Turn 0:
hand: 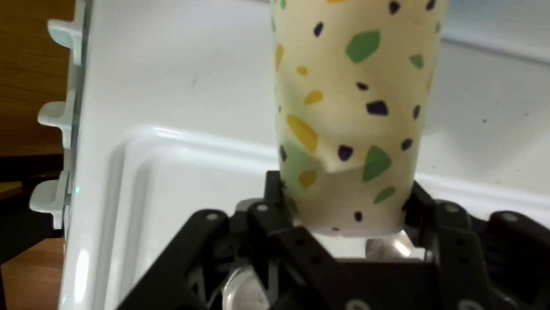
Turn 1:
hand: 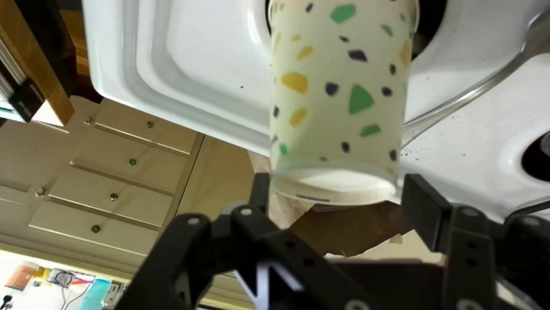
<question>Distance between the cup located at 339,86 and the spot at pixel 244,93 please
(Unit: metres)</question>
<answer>0.142 meters</answer>
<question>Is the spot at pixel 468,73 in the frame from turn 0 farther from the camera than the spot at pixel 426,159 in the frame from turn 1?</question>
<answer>no</answer>
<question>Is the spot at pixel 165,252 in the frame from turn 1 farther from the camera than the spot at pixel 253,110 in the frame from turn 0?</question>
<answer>no</answer>
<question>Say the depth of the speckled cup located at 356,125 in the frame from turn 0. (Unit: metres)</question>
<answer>0.126 meters</answer>
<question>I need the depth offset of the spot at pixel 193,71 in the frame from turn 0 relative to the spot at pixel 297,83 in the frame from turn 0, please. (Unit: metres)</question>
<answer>0.097 meters</answer>
